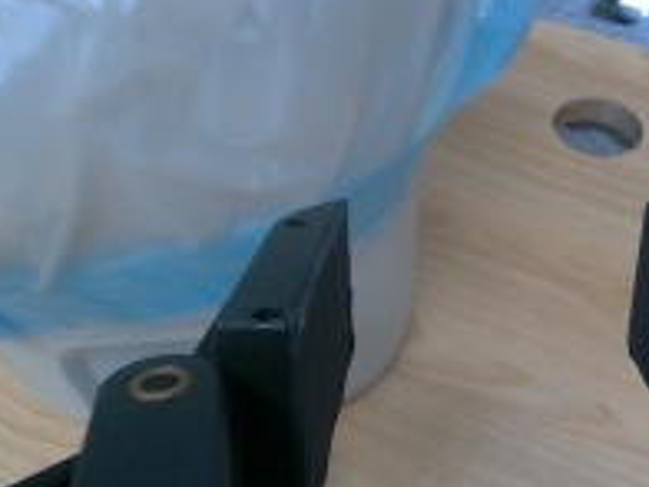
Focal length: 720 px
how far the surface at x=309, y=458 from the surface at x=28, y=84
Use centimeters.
8.9 centimeters

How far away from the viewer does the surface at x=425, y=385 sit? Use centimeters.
29.2 centimeters

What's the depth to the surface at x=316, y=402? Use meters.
0.081 meters

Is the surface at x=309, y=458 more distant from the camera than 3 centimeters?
Yes

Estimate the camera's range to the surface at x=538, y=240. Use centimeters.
33.4 centimeters

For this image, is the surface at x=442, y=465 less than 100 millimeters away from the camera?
No

